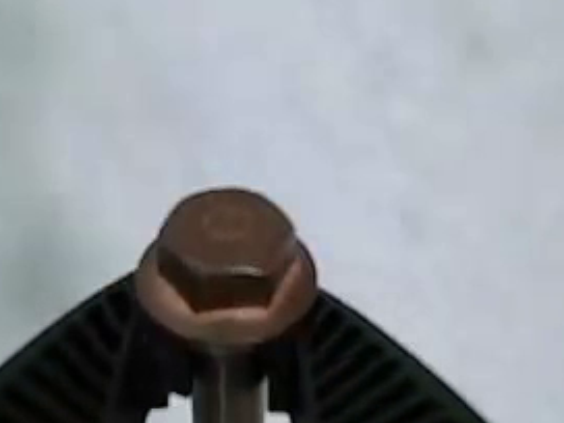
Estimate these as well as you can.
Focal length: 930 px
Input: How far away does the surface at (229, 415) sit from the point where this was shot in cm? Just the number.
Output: 12.6
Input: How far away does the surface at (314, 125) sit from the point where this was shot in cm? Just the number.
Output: 16.3
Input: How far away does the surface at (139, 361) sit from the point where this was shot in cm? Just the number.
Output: 11.4
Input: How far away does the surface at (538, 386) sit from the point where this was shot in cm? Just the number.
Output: 19.8
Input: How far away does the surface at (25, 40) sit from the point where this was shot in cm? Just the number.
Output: 15.3
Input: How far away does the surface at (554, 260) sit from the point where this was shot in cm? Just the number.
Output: 18.1
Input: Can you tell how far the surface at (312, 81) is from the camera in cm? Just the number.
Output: 15.8
